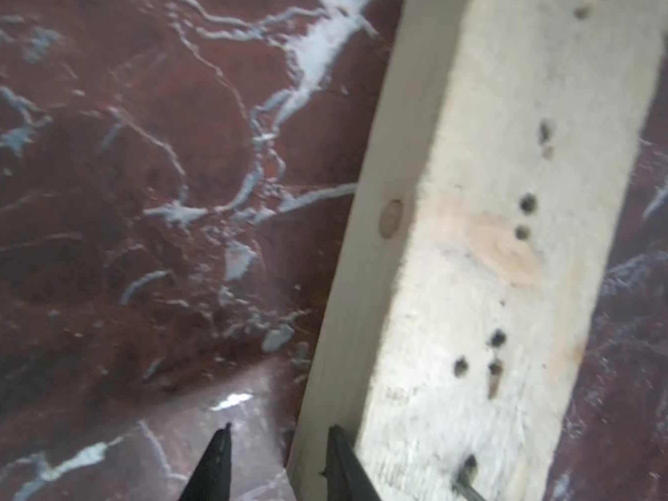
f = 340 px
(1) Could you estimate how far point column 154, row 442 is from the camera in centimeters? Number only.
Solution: 11
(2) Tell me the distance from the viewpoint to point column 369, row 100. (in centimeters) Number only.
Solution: 13
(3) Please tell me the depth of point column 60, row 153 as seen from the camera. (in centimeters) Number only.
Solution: 9
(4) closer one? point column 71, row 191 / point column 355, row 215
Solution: point column 71, row 191
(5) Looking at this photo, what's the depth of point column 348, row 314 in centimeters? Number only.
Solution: 12
